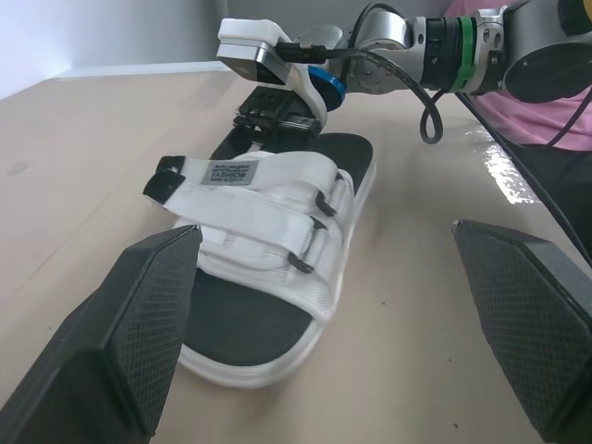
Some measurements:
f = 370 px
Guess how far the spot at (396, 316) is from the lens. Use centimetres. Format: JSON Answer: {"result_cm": 20.5}
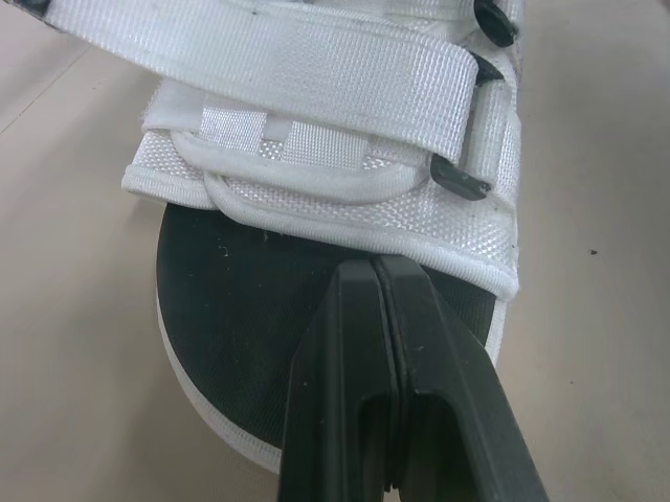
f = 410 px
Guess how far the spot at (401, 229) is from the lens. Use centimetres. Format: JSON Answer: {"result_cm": 9.6}
